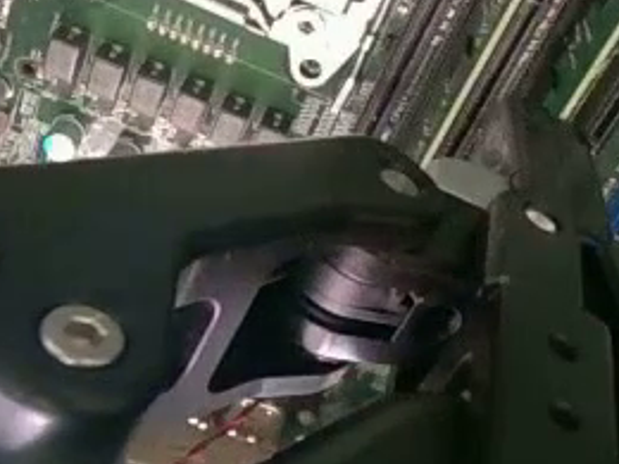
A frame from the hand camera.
### How far is the surface at [539, 315] from where the picture was taken? Use centimeters. Just the number.
9.7

### depth from camera for the surface at [455, 141]
Use centimeters. Just the number.
23.1

### What's the camera's distance to the surface at [563, 39]? Use centimeters. Just the number.
20.5

### Which is the far one, the surface at [353, 1] or the surface at [522, 105]?
surface at [353, 1]

### The surface at [146, 29] is how far from the camera? Use centimeters. Just the number.
23.0

### Guess how far the surface at [272, 253] is from the lens. Use centimeters. Just the number.
10.2

